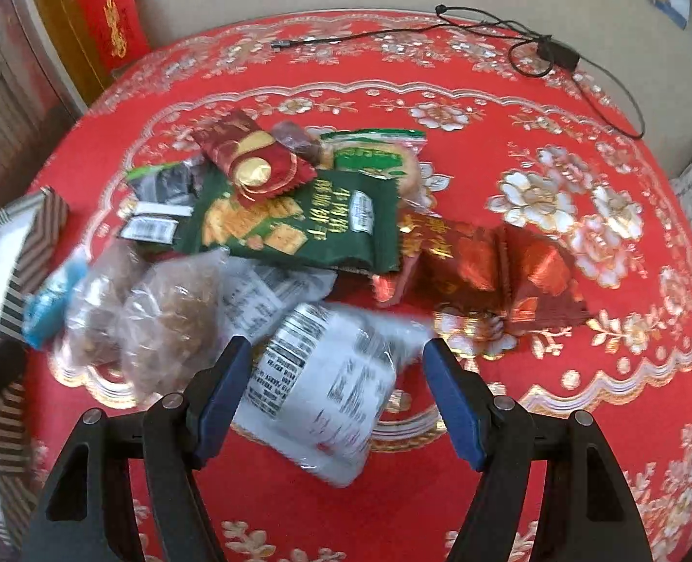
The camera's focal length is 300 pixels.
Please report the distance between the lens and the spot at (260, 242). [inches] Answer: 4.5 in
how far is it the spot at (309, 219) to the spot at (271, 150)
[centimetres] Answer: 3.5 cm
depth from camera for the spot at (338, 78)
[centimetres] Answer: 23.3 cm
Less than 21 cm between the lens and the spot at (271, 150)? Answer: yep
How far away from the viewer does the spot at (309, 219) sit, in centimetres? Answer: 12.0 cm
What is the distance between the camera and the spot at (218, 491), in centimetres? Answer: 10.5 cm
